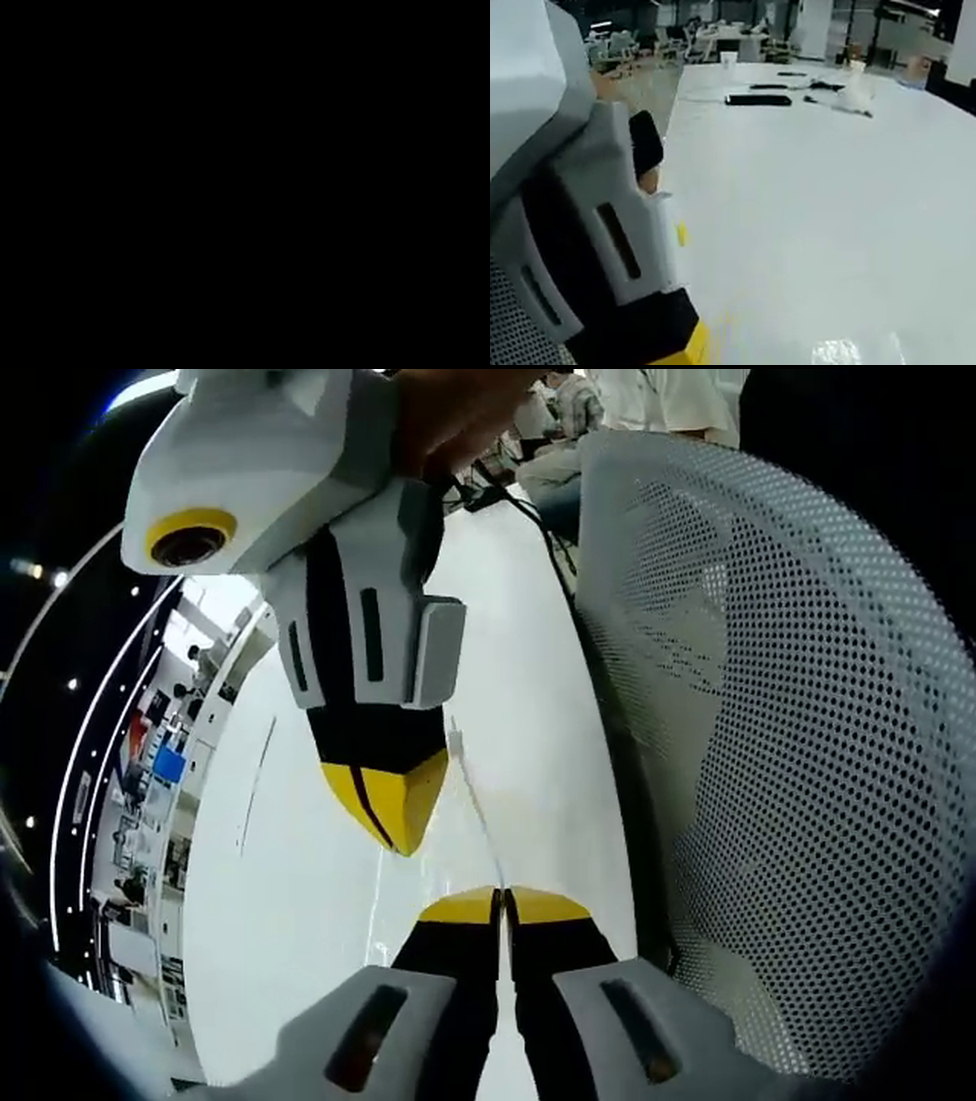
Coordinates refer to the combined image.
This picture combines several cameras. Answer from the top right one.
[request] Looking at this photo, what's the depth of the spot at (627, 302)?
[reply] 0.105 meters.
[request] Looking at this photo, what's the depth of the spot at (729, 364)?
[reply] 0.217 meters.
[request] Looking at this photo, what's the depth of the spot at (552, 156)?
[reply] 0.099 meters.
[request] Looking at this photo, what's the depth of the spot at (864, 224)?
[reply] 0.377 meters.
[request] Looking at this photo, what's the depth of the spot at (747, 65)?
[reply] 1.438 meters.
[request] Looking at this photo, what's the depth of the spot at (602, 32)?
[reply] 5.702 meters.
